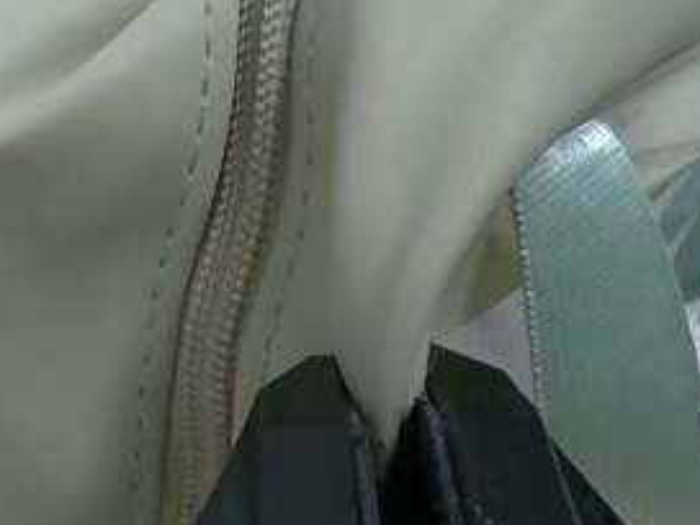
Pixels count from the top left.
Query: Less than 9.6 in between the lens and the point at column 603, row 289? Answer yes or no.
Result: yes
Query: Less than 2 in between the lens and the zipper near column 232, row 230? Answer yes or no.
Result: no
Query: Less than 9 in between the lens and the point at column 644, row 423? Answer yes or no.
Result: yes
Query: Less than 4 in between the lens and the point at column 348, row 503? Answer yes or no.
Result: yes
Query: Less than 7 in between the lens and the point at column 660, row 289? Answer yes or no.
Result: yes
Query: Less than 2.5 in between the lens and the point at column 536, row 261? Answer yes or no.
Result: no
